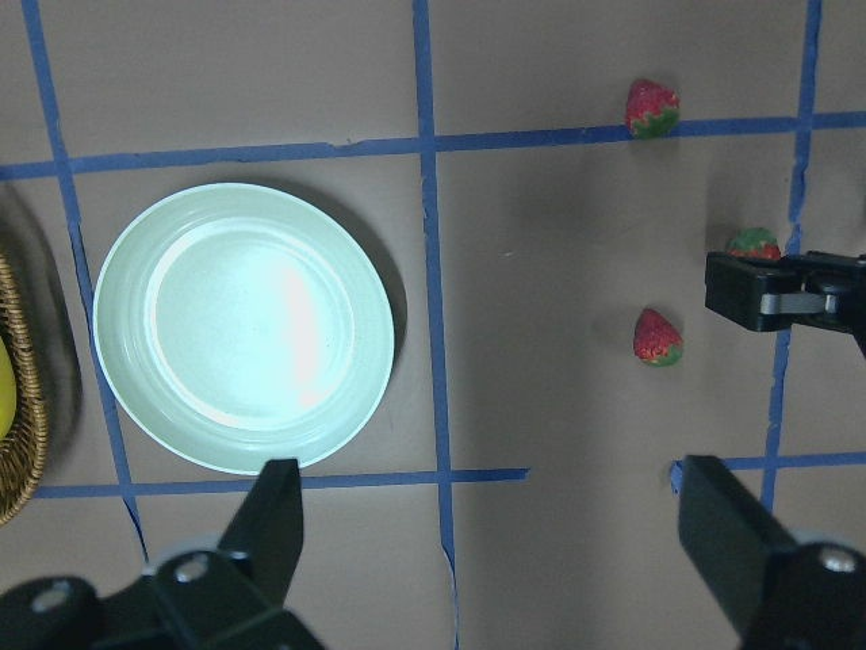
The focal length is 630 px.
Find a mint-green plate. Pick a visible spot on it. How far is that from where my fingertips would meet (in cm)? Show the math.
Where the fingertips would meet: pixel (489, 476), depth: about 15.9 cm
Mint-green plate: pixel (244, 327), depth: about 43.4 cm
Forward = object depth - fingertip depth = 43.4 - 15.9 = 27.5 cm
Right of the fingertips: about -14.8 cm
Down from the fingertips: about -3.6 cm
Total distance = sqrt(forward^2 + right^2 + down^2) = sqrt(27.5^2 + (-14.8)^2 + (-3.6)^2) = 31.4 cm
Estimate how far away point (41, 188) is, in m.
0.41
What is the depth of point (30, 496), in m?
0.43
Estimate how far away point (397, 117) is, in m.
0.40
